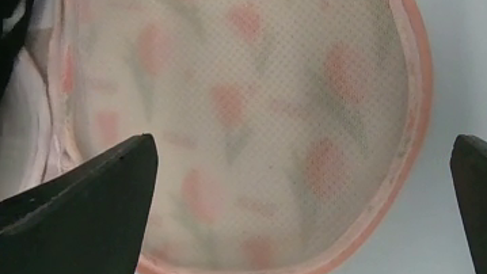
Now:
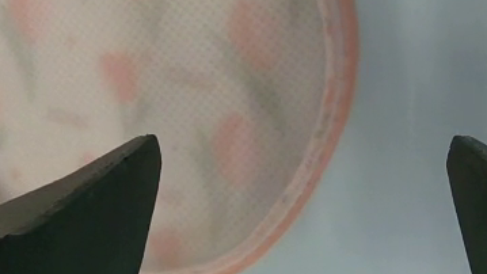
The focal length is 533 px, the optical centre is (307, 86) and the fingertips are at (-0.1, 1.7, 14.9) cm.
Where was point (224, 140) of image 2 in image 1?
[315, 161]
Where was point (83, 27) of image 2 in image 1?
[200, 64]
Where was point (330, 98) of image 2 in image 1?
[411, 126]
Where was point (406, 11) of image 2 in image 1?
[474, 59]
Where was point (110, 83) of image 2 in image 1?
[219, 110]
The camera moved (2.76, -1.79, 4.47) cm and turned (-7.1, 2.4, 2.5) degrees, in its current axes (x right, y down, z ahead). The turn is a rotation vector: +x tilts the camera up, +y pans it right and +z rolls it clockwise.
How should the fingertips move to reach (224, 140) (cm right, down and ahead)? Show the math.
Match in image 1: (315, 161)
Lens distortion: small
With the camera's turn undone = (315, 161) rotated by (7.1, -2.4, -2.5) degrees = (294, 95)
Shift in x = 294 - 224 = 70 px
Pixels from centre = 294 - 307 = -13 px
Depth = (focal length · move right - pixels from centre · move ahead) / shift = (533 · 2.76 - (-13) · 4.47) / 70 = (1471.08 - (-58.11)) / 70 = 1529.19 / 70 = 21.8 cm
Right of the camera = (x - centre x) · depth / focal length = (224 - 307) · 21.8 / 533 = -3.4 cm
Down from the camera = (y - centre y) · depth / focal length = (140 - 86) · 21.8 / 533 = 2.2 cm
Offset = (right, down, depth) - fingertips = (-3.4, 2.2, 21.8) - (-0.1, 1.7, 14.9) = (-3.3, 0.5, 6.9) cm
Is that point where the fingertips would close? no
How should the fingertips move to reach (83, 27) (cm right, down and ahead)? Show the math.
Match in image 1: (200, 64)
Lens distortion: small
With the camera's turn undone = (200, 64) rotated by (7.1, -2.4, -2.5) degrees = (173, 2)
Shift in x = 173 - 83 = 90 px
Pixels from centre = 173 - 307 = -134 px
Depth = (focal length · move right - pixels from centre · move ahead) / shift = (533 · 2.76 - (-134) · 4.47) / 90 = (1471.08 - (-598.98)) / 90 = 2070.06 / 90 = 23.0 cm
Right of the camera = (x - centre x) · depth / focal length = (83 - 307) · 23.0 / 533 = -9.7 cm
Down from the camera = (y - centre y) · depth / focal length = (27 - 86) · 23.0 / 533 = -2.5 cm
Offset = (right, down, depth) - fingertips = (-9.7, -2.5, 23.0) - (-0.1, 1.7, 14.9) = (-9.6, -4.2, 8.1) cm
Is that point where the fingertips would close? no
